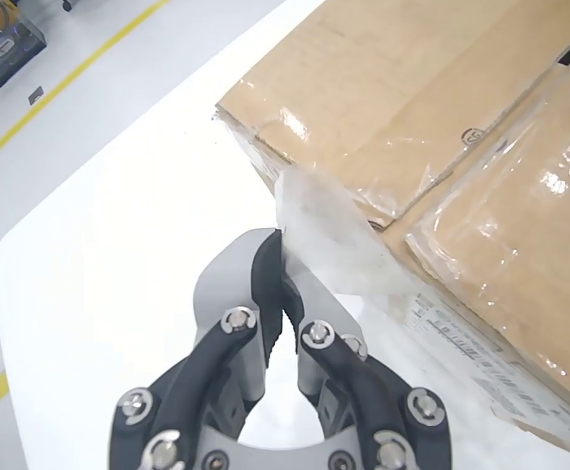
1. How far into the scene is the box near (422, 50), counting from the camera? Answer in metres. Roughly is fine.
0.14 m or so.
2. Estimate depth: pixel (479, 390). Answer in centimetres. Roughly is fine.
That's 22 cm.
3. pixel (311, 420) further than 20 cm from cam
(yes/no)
Yes.
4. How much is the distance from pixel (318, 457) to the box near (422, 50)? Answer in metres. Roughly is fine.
0.17 m
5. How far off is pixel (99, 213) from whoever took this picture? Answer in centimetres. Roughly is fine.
It's roughly 40 cm from the lens.
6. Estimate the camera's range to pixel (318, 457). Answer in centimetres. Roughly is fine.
6 cm.
